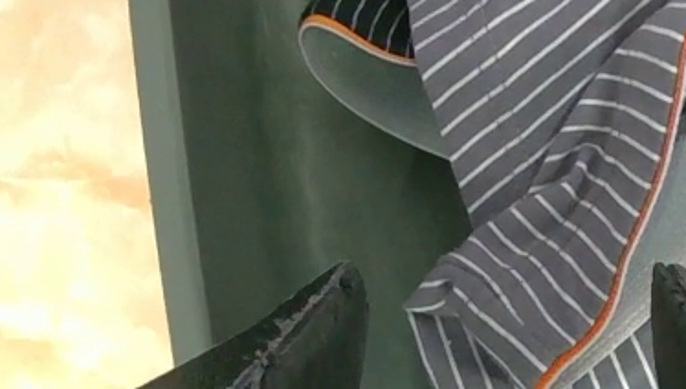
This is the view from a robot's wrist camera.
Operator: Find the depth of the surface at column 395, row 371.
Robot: 22 centimetres
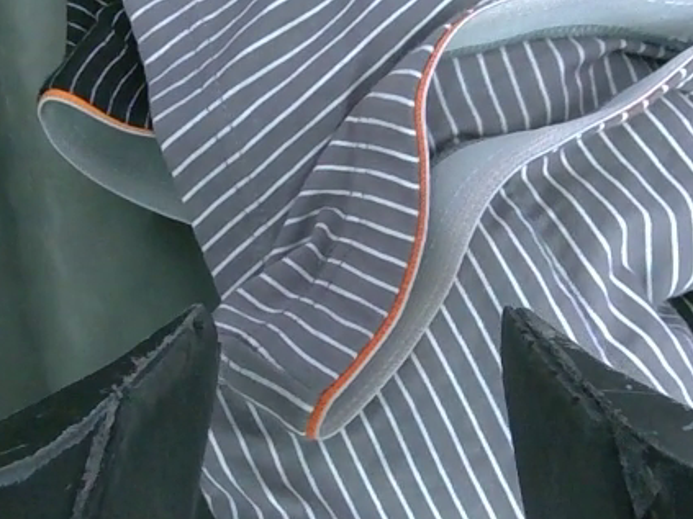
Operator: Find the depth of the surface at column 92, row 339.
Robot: 20 centimetres
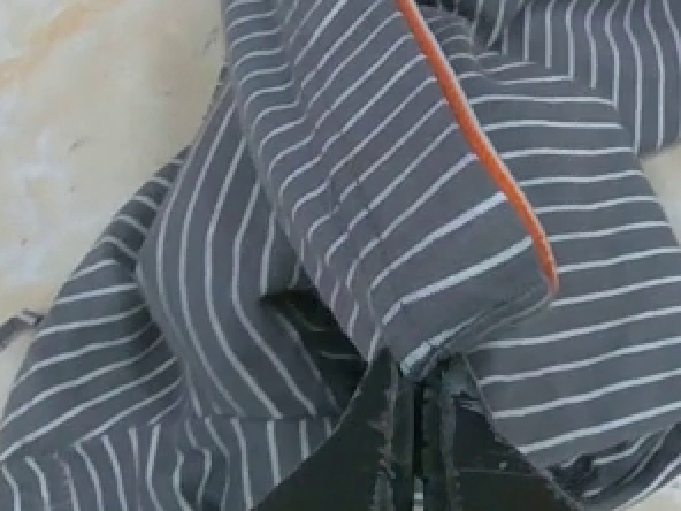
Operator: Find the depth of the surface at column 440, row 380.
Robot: 13 centimetres
